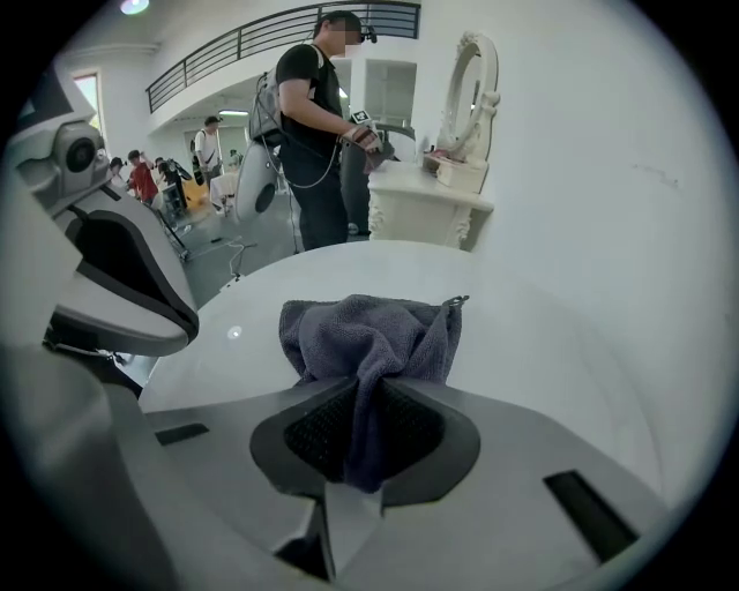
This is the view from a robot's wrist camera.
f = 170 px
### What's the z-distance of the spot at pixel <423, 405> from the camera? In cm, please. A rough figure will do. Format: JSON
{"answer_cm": 7}

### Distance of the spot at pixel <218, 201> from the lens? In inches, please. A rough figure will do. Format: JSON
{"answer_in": 83}

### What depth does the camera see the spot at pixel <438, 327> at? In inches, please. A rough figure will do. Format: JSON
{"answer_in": 5}

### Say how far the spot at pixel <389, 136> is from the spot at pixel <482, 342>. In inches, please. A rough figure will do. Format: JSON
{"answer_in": 66}

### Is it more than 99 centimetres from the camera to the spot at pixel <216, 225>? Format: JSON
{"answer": true}

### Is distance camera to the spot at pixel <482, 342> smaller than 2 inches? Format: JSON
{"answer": false}

